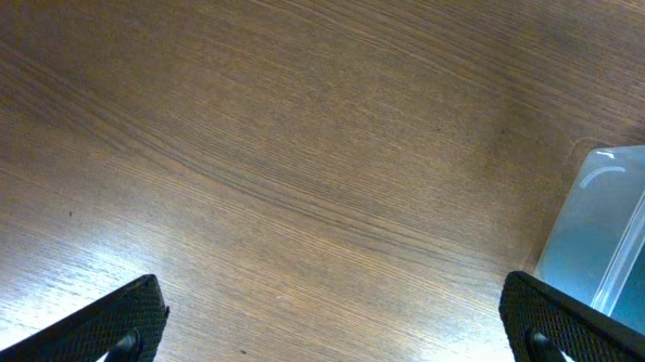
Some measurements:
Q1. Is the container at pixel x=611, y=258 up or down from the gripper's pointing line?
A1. It's down.

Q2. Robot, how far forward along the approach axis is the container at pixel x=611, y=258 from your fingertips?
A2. 9.3 centimeters along the approach axis.

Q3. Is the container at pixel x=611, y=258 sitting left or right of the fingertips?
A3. right

